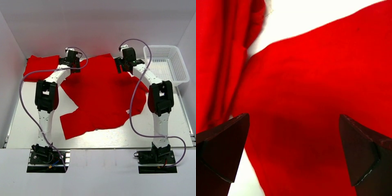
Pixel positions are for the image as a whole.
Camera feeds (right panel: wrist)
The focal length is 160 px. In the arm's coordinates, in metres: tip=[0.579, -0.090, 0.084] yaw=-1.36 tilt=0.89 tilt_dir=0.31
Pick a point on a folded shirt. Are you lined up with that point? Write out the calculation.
Folded shirt: at (208, 61)
Spot straight below the gripper: (301, 112)
Offset right in the image ≈ -0.094 m
Offset up in the image ≈ 0.058 m
Image right, in the arm's axes = (cos(yaw), sin(yaw)) = (cos(-1.36), sin(-1.36)) = (0.209, -0.978)
Image up, in the arm's axes = (-sin(yaw), cos(yaw)) = (0.978, 0.209)
Move = offset right * image right + offset up * image up = -0.094 * (0.209, -0.978) + 0.058 * (0.978, 0.209) = (0.037, 0.104) m
New position = tip + move = (0.579, -0.090) + (0.037, 0.104) = (0.616, 0.014) m
Length of the move = sqrt(0.037^2 + 0.104^2) = 0.110 m
Lined up (within 0.02 m)? 0.110 >= 0.02, so no
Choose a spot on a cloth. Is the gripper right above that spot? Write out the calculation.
Cloth: at (334, 73)
Spot straight below the gripper: (301, 112)
Offset right in the image ≈ 0.042 m
Offset up in the image ≈ 0.050 m
Image right, in the arm's axes = (cos(yaw), sin(yaw)) = (cos(-1.36), sin(-1.36)) = (0.209, -0.978)
Image up, in the arm's axes = (-sin(yaw), cos(yaw)) = (0.978, 0.209)
Move = offset right * image right + offset up * image up = 0.042 * (0.209, -0.978) + 0.050 * (0.978, 0.209) = (0.058, -0.031) m
New position = tip + move = (0.579, -0.090) + (0.058, -0.031) = (0.637, -0.121) m
Length of the move = sqrt(0.058^2 + (-0.031)^2) = 0.066 m
Lined up (within 0.02 m)? 0.066 >= 0.02, so no
